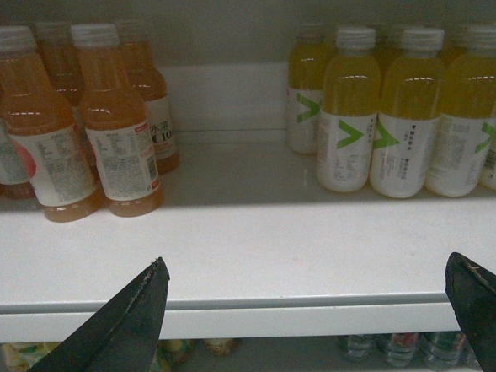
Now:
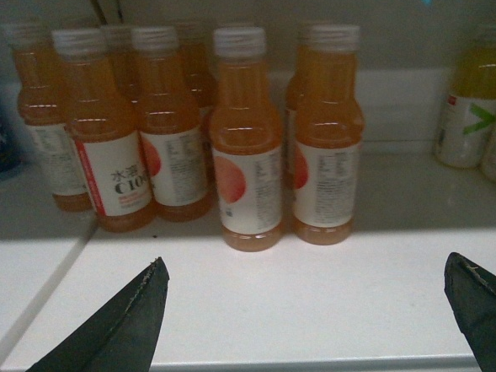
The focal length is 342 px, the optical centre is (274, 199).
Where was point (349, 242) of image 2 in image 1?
[150, 215]
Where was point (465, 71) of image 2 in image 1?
[290, 64]
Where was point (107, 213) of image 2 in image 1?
out of view
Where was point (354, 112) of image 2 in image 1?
[125, 99]
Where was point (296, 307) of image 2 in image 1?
[62, 264]
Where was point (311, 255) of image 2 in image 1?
[109, 225]
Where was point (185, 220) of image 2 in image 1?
[24, 196]
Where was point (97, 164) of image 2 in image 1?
out of view
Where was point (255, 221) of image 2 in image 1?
[55, 194]
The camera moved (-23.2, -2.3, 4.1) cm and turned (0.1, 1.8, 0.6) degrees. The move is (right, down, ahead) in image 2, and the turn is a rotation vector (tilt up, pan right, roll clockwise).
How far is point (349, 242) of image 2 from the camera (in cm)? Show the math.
Same point in image 1: (150, 215)
Lens distortion: small
Corrected for the turn = (150, 215) rotated by (-0.1, -1.8, -0.6) degrees = (138, 217)
Parallax in x = 138 - 349 = -211 px
Pixels from centre = 138 - 274 = -136 px
Depth = (focal length · move right - pixels from centre · move ahead) / parallax = (342 · (-23.2) - (-136) · 4.1) / (-211) = (-7934.4 - (-557.6)) / (-211) = -7376.8 / (-211) = 35.0 cm
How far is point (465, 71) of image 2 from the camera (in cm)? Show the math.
Same point in image 1: (290, 64)
Lens distortion: small
Corrected for the turn = (290, 64) rotated by (-0.1, -1.8, -0.6) degrees = (278, 65)
Parallax in x = 278 - 465 = -187 px
Pixels from centre = 278 - 274 = 4 px
Depth = (focal length · move right - pixels from centre · move ahead) / parallax = (342 · (-23.2) - 4 · 4.1) / (-187) = (-7934.4 - 16.4) / (-187) = -7950.8 / (-187) = 42.5 cm
